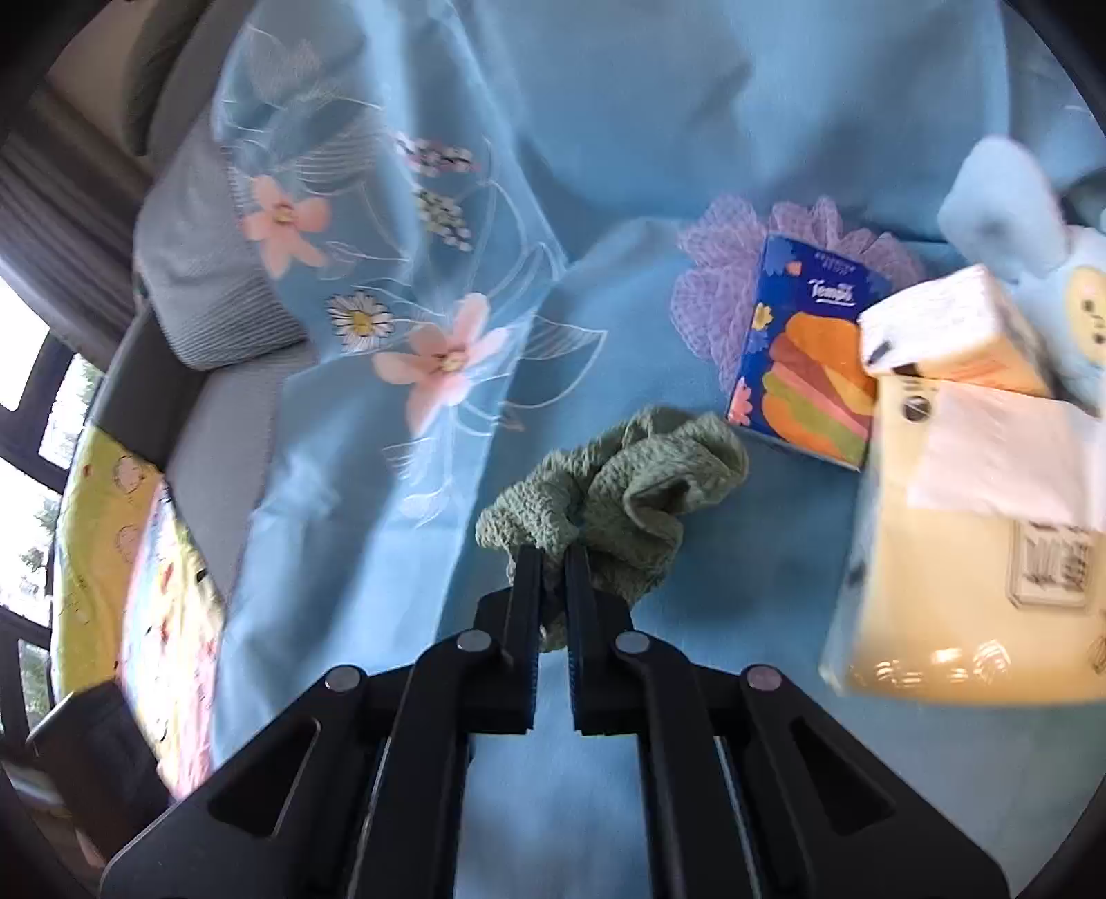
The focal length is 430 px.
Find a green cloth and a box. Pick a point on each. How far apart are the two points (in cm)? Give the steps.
Green cloth: pixel (616, 494), depth ≈ 12.3 cm
Box: pixel (804, 391), depth ≈ 12.0 cm
Offset in the image plane ≈ 7.0 cm
Depth offset = 12.3 − 12.0 = 0.3 cm
Total distance = √(offset in the image plane² + depth offset²) = √(7.0² + 0.3²) = 7.0 cm
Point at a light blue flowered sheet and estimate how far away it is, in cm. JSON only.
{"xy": [466, 189], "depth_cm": 22.8}
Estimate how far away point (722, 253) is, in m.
0.16
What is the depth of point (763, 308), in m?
0.12
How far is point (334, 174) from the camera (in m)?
0.22
